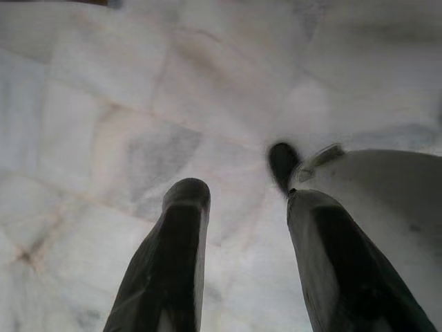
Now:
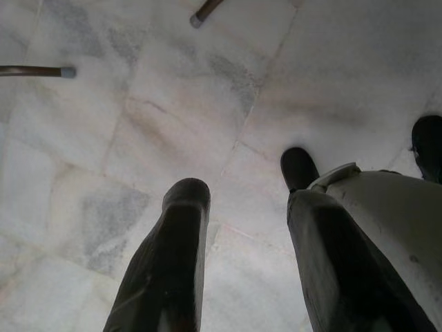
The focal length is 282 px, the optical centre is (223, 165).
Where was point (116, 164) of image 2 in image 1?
[165, 101]
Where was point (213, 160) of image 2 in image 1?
[272, 92]
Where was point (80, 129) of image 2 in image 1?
[126, 66]
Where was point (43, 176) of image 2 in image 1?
[86, 119]
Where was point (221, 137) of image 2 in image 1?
[280, 66]
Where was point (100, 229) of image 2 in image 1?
[147, 174]
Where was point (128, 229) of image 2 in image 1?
[177, 171]
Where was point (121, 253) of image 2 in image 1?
hidden
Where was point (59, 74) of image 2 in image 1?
[105, 4]
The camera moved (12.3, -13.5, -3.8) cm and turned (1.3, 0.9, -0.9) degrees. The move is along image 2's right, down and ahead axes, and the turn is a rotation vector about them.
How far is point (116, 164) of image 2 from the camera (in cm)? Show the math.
Match in image 1: (165, 101)
Lens distortion: small
Corrected for the turn = (165, 101) rotated by (-1.3, -0.9, 0.9) degrees = (162, 107)
Disparity in y = 107 − 164 = -57 px
Pixels from centre = 107 − 165 = -58 px
Depth = (focal length × move down − pixels from centre × move ahead) / disparity = (282 × (-13.5) − (-58) × (-3.8)) / (-57) = (-3807 − 220.4) / (-57) = -4027.4 / (-57) = 70.7 cm
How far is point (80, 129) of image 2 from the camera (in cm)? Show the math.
Match in image 1: (126, 66)
Lens distortion: small
Corrected for the turn = (126, 66) rotated by (-1.3, -0.9, 0.9) degrees = (123, 71)
Disparity in y = 71 − 129 = -58 px
Pixels from centre = 71 − 165 = -94 px
Depth = (focal length × move down − pixels from centre × move ahead) / disparity = (282 × (-13.5) − (-94) × (-3.8)) / (-58) = (-3807 − 357.2) / (-58) = -4164.2 / (-58) = 71.8 cm
